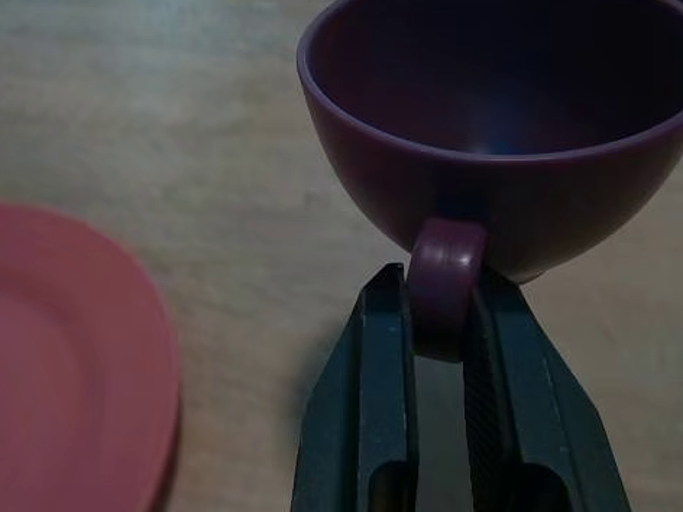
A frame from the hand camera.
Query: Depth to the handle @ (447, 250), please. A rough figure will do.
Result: Roughly 4 inches.
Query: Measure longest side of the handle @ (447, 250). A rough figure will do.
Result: Roughly 1 inch.
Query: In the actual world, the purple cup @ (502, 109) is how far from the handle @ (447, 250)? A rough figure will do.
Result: Roughly 3 inches.
